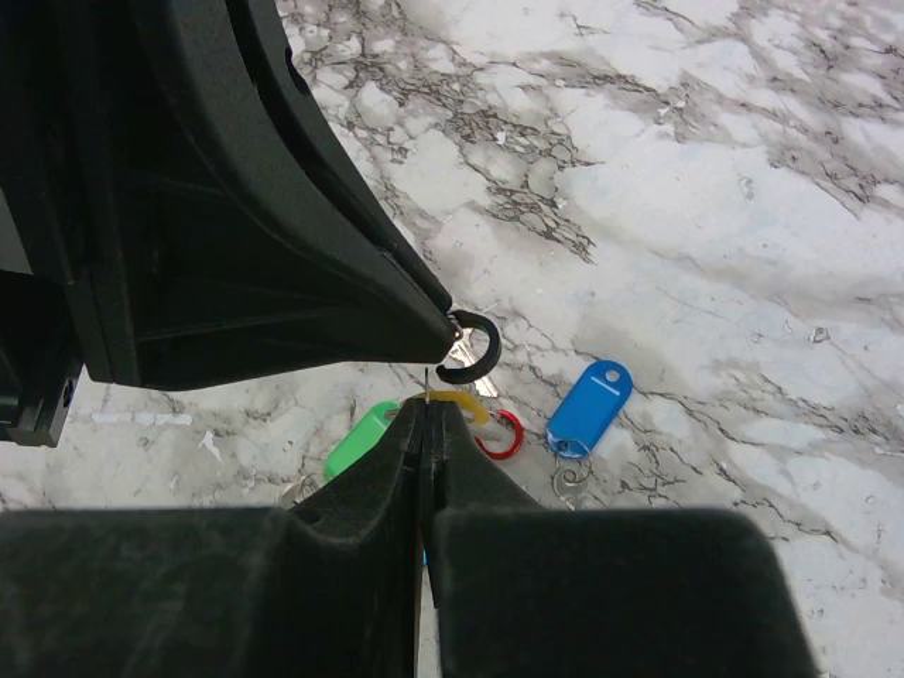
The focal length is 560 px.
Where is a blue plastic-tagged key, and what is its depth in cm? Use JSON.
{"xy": [591, 406], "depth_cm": 24.2}
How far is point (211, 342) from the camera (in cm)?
13.1
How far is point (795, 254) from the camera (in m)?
0.25
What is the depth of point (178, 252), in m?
0.11
